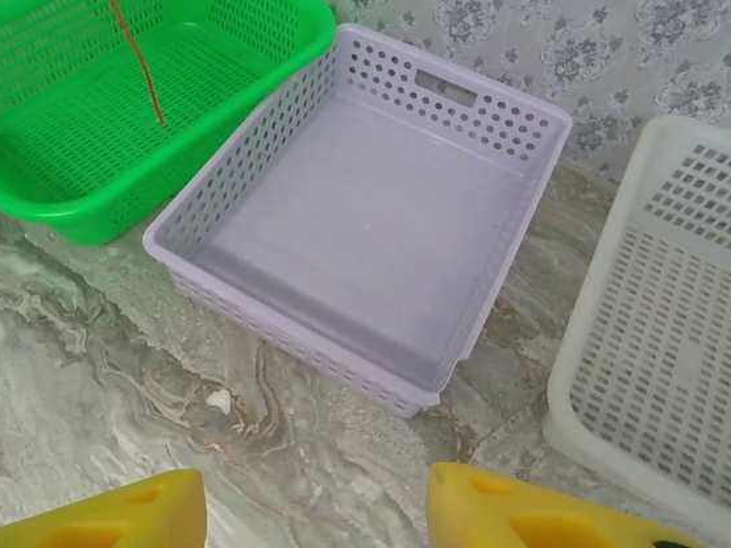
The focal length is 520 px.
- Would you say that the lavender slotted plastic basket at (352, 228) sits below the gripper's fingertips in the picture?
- No
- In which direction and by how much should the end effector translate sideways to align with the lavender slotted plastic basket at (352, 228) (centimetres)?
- 4.1 centimetres to the right
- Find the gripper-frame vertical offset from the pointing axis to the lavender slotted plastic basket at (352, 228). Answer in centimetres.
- 8.4 centimetres down
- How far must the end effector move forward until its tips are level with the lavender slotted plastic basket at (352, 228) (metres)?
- Around 0.415 metres
